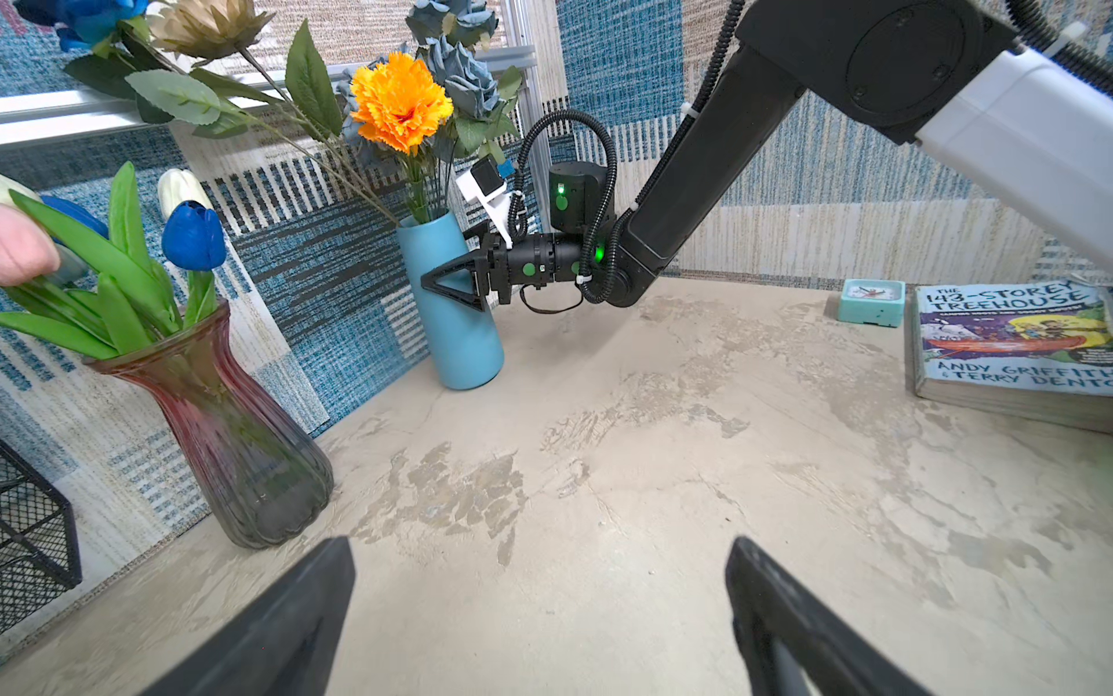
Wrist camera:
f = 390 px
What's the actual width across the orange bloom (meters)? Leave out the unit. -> 0.084
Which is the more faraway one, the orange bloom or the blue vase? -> blue vase
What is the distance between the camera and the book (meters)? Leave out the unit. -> 0.376
